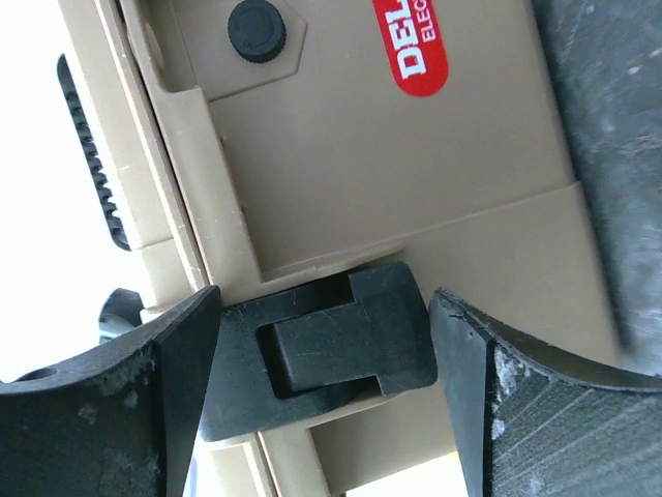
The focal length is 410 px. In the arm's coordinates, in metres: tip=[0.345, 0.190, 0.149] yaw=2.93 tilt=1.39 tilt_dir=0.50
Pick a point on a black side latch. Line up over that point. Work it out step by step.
Black side latch: pixel (300, 349)
Going straight down, the gripper lands at: (323, 297)
Offset right in the image ≈ 0.017 m (measured in the arm's xy plane; from this camera angle, the point appears left of the landing spot)
Offset up in the image ≈ -0.003 m
Image right, in the arm's axes = (cos(yaw), sin(yaw)) = (cos(2.93), sin(2.93)) = (-0.978, 0.210)
Image up, in the arm's axes = (-sin(yaw), cos(yaw)) = (-0.210, -0.978)
Move = offset right · image right + offset up · image up = 0.017 · (-0.978, 0.210) + (-0.003) · (-0.210, -0.978) = (-0.016, 0.007) m
New position = tip + move = (0.345, 0.190) + (-0.016, 0.007) = (0.329, 0.197) m
Length of the move = √((-0.016)² + 0.007²) = 0.017 m
Lined up before the move (within 0.02 m)? 0.017 < 0.02, so yes
